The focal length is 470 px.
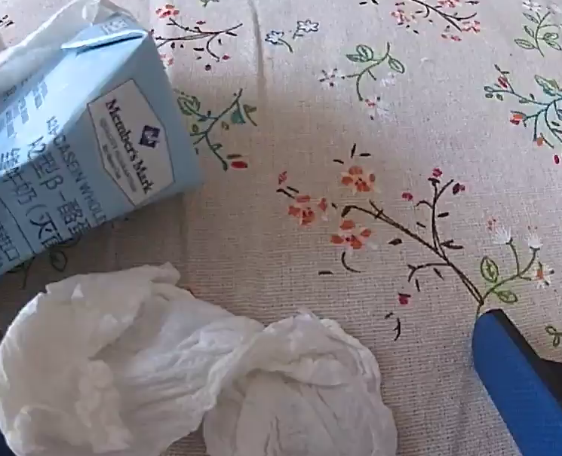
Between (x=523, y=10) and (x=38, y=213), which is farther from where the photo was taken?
(x=523, y=10)

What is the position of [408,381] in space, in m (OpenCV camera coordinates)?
(0.032, 0.039, 0.110)

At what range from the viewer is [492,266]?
12.5 centimetres

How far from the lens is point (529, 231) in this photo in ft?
0.425

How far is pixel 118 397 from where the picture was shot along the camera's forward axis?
84 millimetres

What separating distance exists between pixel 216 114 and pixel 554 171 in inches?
4.74

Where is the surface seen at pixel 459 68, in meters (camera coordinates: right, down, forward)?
(0.070, -0.062, 0.166)

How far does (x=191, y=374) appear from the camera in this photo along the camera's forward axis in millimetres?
93

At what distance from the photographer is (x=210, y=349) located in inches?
3.83

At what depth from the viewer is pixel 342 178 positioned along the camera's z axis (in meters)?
0.142

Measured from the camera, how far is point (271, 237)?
131mm

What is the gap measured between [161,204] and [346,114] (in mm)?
69

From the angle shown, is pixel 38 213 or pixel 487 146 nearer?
pixel 38 213

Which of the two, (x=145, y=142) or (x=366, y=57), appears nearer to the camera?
(x=145, y=142)

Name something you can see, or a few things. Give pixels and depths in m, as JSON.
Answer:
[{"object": "crumpled white tissue", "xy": [190, 388], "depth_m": 0.092}, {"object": "blue milk carton", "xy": [56, 169], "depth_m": 0.090}]

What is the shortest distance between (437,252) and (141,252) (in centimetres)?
8.4

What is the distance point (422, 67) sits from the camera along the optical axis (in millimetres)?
166

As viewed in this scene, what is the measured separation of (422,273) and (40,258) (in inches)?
4.43
